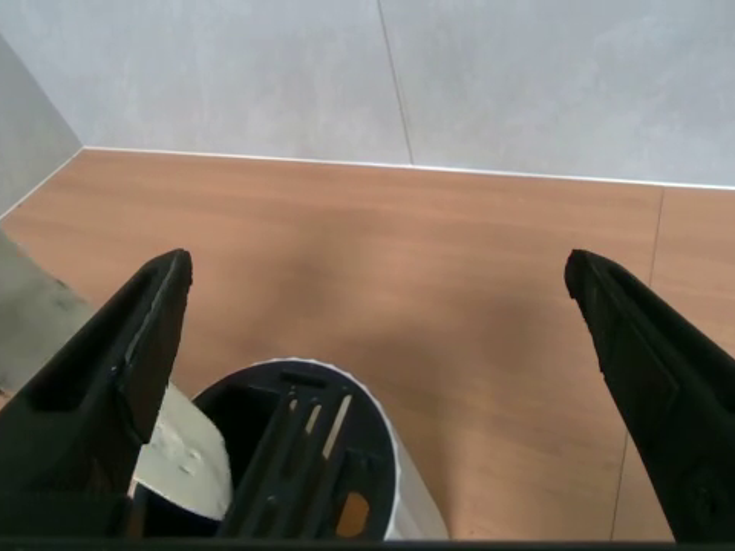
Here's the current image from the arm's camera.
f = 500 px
What's the camera's distance to pixel (218, 400) (cm)? No need to be exact. Number only.
30
What's the camera's distance to pixel (58, 241) (cm)? No need to be exact. Number only.
85
What's the camera's distance to pixel (75, 208) (cm)? No need to be exact. Number only.
90
What's the camera's distance to pixel (354, 176) (cm)? No need to be exact. Number only.
74
What's the camera's distance to pixel (686, 238) (cm)? No need to be exact. Number only.
53
What's the camera's distance to pixel (686, 182) (cm)? No need to be exact. Number only.
55
Tell me the distance from the viewpoint to pixel (32, 74). [cm] No need to be exact. Number only.
91
How far is pixel (686, 182) to pixel (75, 208) (cm)? No need to be exact. Number only.
95
